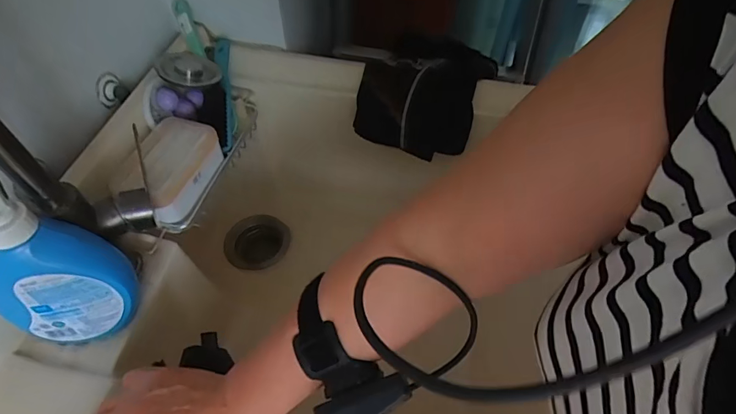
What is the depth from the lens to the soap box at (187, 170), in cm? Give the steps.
Edges: (173, 116), (173, 225)
Real size across the line of sight ≈ 13.1 cm
Size in pixels = 225 - 116 = 109 px
Focal length ≈ 430 px
Distance from the camera = focal length · real size / size in pixels = 430 · 13.1 / 109 = 51.7 cm
